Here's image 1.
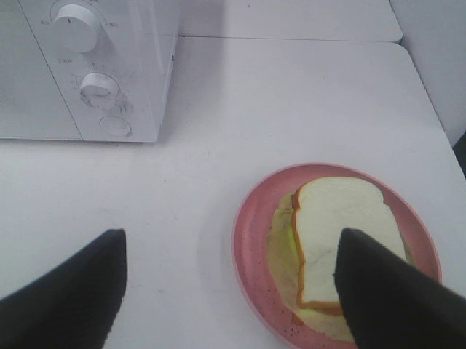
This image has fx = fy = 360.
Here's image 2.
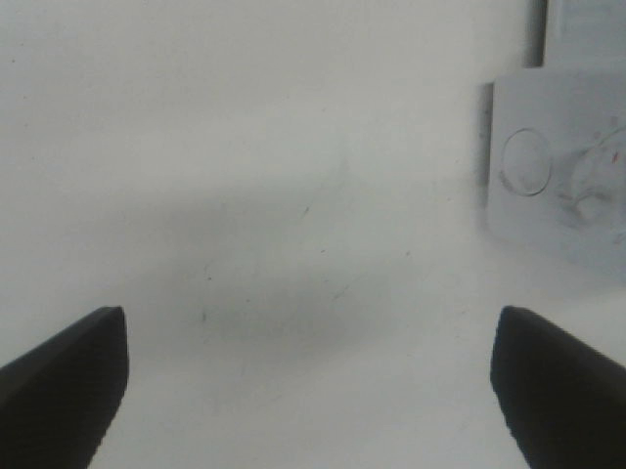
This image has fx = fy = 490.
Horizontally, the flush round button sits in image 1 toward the left.
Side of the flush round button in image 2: right.
